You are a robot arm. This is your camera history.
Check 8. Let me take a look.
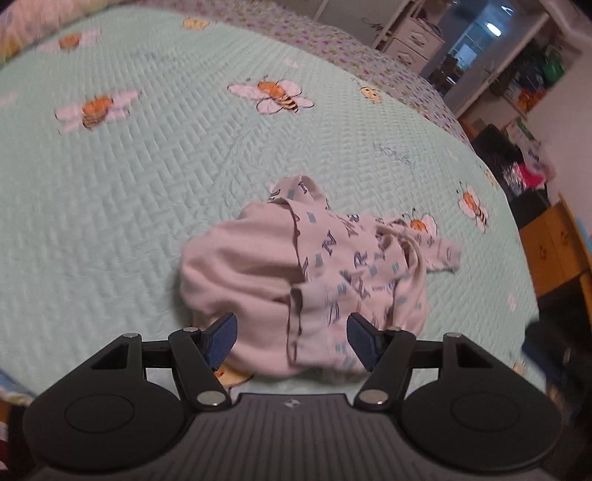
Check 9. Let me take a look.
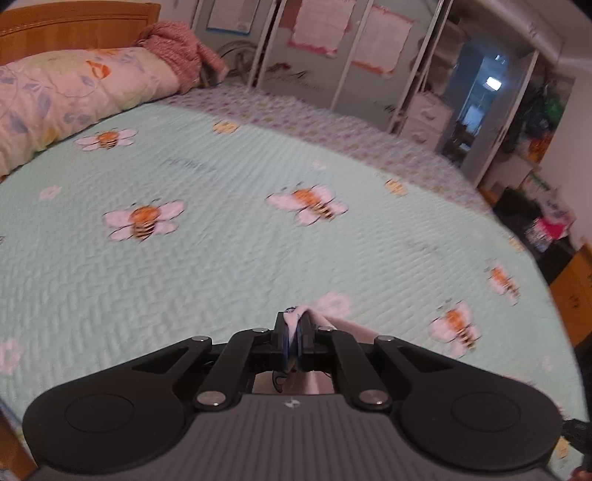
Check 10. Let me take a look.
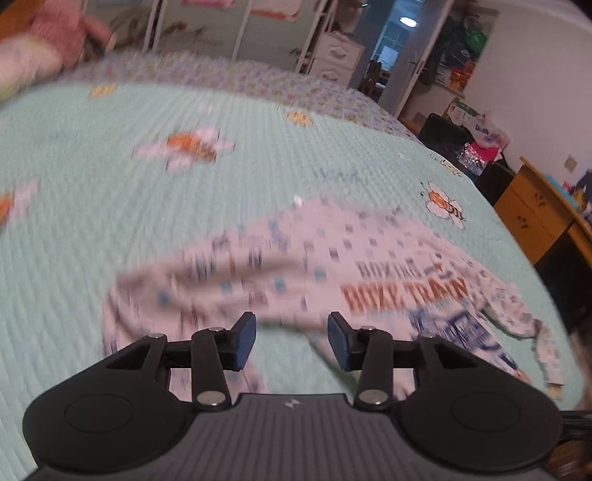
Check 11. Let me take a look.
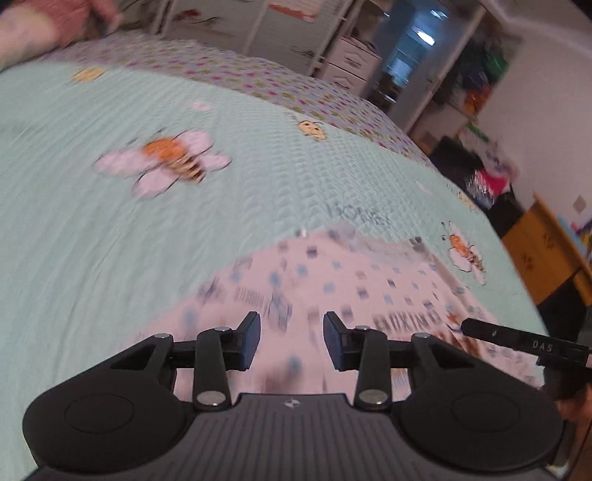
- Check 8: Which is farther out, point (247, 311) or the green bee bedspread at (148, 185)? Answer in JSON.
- {"result": "green bee bedspread at (148, 185)"}
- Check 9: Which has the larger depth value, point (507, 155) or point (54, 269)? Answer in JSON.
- {"result": "point (507, 155)"}
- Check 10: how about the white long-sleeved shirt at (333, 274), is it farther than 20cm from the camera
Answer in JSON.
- {"result": true}
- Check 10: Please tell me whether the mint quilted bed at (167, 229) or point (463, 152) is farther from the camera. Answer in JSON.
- {"result": "point (463, 152)"}
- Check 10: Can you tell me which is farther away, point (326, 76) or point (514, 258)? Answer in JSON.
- {"result": "point (326, 76)"}
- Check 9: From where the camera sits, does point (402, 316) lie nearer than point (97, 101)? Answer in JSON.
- {"result": true}
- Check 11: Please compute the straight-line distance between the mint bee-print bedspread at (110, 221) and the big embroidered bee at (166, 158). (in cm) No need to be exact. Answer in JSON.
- {"result_cm": 12}
